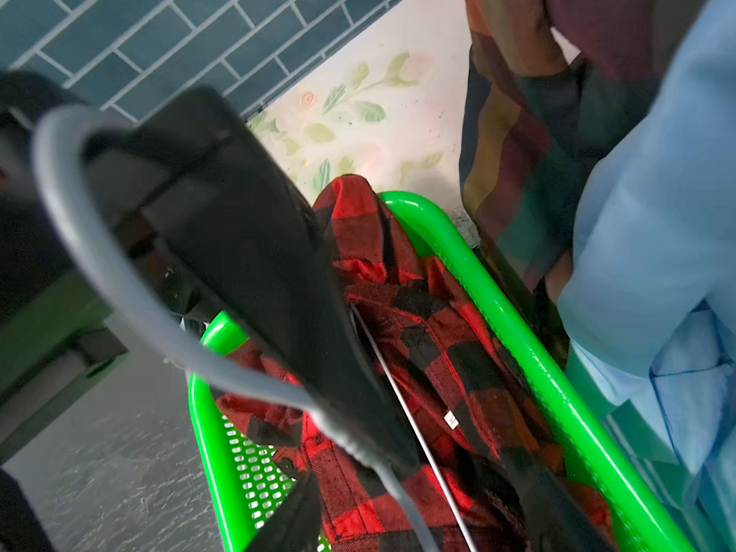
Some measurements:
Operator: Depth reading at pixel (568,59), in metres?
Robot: 0.187
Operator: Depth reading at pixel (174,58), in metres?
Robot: 0.522
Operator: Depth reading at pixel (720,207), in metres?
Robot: 0.066
